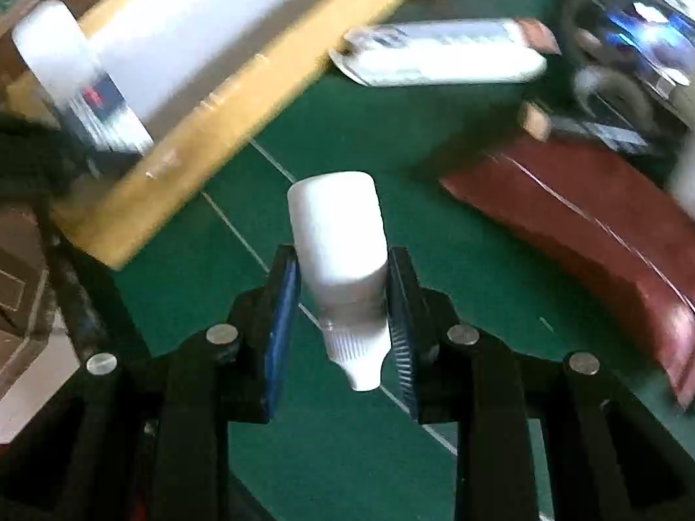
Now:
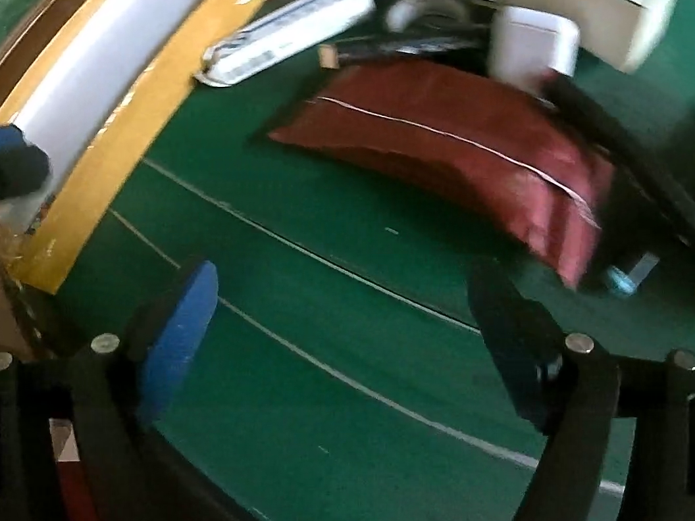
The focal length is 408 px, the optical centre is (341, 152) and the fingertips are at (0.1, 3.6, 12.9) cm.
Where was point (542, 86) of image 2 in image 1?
out of view
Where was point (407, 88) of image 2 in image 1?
[597, 182]
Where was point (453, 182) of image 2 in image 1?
[624, 298]
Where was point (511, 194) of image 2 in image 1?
[671, 326]
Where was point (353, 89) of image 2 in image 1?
[544, 162]
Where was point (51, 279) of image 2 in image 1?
[119, 251]
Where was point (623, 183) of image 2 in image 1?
out of view
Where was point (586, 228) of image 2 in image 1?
out of view
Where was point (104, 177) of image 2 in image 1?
[215, 148]
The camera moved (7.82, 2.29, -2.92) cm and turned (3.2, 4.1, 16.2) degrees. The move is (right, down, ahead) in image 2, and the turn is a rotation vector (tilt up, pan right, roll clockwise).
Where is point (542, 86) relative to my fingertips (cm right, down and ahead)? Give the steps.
Same point in image 1: out of view, so can't triangulate
Estimated depth ≈ 17.3 cm
Right of the camera ≈ 9.4 cm
Down from the camera ≈ -3.1 cm
Offset = (right, down, depth) - fingertips = (9.4, -3.1, 17.3) - (0.1, 3.6, 12.9) = (9.3, -6.7, 4.4) cm
Between the fingers? no
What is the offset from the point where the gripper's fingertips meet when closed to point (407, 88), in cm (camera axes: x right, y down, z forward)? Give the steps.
Same point in image 1: (597, 182)
Lens distortion: too large to triangulate
Estimated depth ≈ 20.5 cm
Right of the camera = (x - centre x) · depth / focal length = (407 - 341) · 20.5 / 408 = 3.3 cm
Down from the camera = (y - centre y) · depth / focal length = (88 - 152) · 20.5 / 408 = -3.2 cm
Offset = (right, down, depth) - fingertips = (3.3, -3.2, 20.5) - (0.1, 3.6, 12.9) = (3.2, -6.8, 7.6) cm
Between the fingers? no
